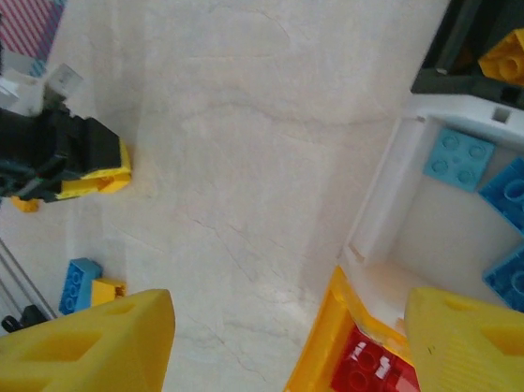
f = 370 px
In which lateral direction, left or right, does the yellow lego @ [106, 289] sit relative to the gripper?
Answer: left
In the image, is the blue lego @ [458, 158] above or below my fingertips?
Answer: above
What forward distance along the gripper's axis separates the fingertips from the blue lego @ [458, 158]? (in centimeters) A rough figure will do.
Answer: ~14 centimeters
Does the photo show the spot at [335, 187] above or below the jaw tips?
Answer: above
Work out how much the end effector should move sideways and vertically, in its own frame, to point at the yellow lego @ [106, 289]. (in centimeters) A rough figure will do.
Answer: 19 centimeters to the left; 22 centimeters down
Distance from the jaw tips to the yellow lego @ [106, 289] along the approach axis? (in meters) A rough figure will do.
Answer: ~0.23 meters
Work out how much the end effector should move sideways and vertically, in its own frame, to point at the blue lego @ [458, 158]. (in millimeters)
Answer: 105 millimeters to the right; 20 millimeters down
